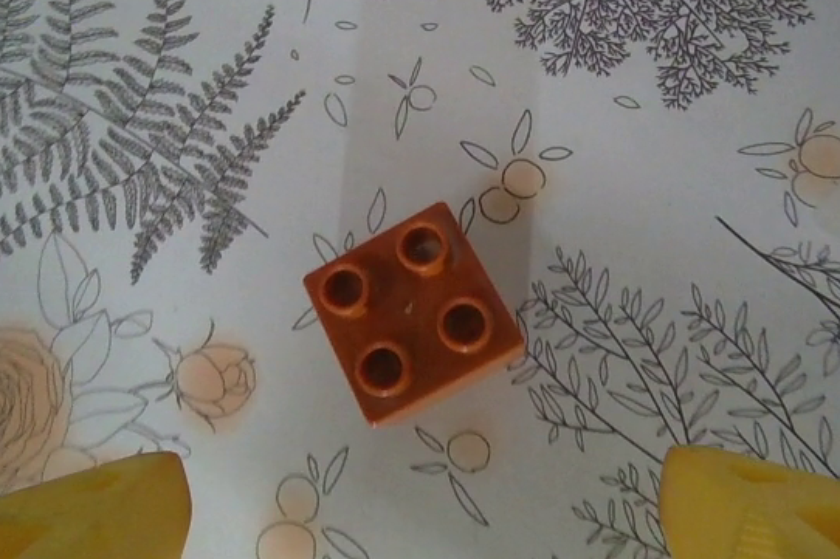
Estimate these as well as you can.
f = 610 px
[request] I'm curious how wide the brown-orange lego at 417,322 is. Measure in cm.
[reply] 3.1
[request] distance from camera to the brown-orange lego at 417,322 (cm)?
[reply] 10.9
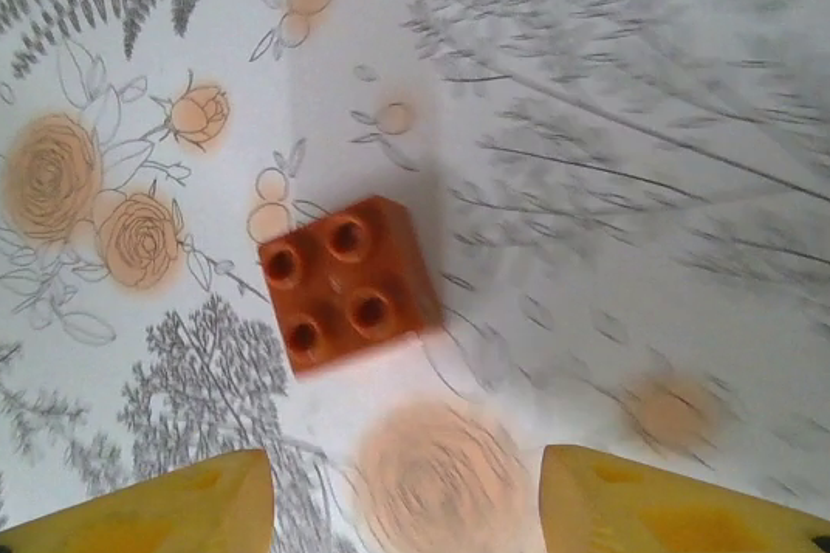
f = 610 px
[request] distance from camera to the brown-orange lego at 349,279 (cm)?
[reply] 12.6
